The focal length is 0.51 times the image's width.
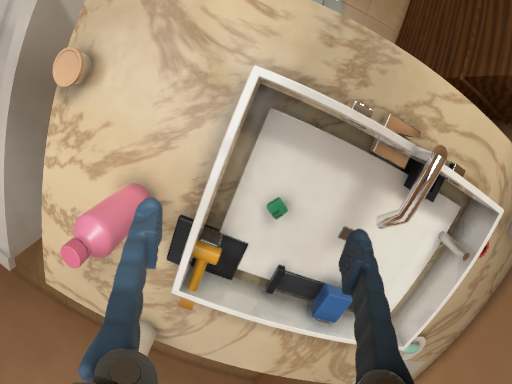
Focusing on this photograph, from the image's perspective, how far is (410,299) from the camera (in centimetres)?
48.9

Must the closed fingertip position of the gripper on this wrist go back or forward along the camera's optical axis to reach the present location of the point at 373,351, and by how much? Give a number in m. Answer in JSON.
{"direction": "back", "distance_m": 0.095}

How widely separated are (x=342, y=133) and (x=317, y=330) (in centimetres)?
34.4

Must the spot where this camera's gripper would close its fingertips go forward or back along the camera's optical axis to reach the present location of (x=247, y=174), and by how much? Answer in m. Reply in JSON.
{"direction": "forward", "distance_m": 0.233}

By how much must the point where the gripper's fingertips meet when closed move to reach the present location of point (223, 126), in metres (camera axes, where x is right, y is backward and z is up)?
(-0.049, -0.222, 0.130)

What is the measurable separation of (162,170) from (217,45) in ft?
0.72

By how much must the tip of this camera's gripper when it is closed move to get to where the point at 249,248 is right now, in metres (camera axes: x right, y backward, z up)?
(-0.010, -0.274, -0.069)

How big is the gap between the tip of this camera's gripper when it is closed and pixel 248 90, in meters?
0.19

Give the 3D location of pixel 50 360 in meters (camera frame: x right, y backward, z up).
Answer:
(-1.554, -1.265, -1.274)

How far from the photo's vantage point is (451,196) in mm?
420

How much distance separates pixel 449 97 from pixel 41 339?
8.693 feet

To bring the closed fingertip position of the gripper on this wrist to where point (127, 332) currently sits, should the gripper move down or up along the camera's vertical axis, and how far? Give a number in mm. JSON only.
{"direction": "down", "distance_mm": 17}

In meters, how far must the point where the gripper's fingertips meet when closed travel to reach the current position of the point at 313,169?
0.25

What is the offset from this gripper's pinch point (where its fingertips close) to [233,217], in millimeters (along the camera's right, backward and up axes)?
(-36, -257, -13)

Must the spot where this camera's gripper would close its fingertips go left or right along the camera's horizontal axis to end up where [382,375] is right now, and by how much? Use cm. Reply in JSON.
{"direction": "right", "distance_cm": 4.1}

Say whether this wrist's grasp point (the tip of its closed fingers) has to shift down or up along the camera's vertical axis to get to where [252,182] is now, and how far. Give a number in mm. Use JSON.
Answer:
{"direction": "up", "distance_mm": 44}

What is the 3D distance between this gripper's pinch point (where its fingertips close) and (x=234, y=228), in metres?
0.27

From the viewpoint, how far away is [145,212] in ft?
0.49

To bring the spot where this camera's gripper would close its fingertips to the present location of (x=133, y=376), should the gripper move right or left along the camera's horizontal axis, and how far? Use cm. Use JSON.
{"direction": "left", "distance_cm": 3.2}

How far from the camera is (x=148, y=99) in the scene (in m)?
0.38
